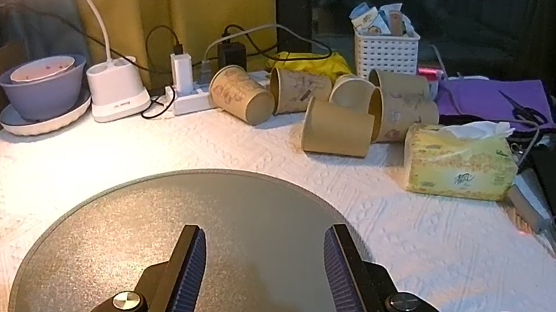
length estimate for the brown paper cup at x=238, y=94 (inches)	4.1
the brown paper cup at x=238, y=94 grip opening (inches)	2.3
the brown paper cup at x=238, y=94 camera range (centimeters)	50.1
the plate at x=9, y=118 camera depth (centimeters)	50.5
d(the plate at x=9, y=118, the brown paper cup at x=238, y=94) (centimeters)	40.6
